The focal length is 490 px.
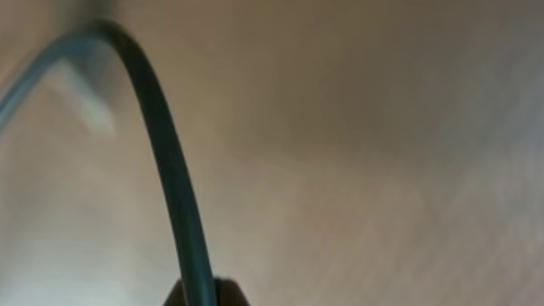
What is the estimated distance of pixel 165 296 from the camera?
5.54 inches

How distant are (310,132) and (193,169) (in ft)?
0.111

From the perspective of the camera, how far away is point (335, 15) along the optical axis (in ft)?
0.425

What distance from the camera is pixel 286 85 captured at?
0.132 metres

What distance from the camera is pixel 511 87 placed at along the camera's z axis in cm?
13.3

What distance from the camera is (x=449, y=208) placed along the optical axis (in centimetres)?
13.8

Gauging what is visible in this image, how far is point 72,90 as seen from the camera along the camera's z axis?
0.131 meters

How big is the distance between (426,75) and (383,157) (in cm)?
2.4

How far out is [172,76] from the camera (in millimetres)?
131

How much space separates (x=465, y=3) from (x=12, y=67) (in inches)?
4.91

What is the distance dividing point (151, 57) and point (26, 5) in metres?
0.039

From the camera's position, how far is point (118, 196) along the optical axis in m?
0.136

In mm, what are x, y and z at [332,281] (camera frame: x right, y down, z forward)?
(16, 36, 141)

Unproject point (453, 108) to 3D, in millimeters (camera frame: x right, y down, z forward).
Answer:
(47, -12, 134)

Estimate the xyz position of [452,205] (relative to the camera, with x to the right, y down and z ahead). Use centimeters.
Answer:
(4.8, 1.4, 13.8)

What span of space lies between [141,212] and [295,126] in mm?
50

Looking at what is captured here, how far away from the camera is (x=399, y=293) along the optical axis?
0.142 meters
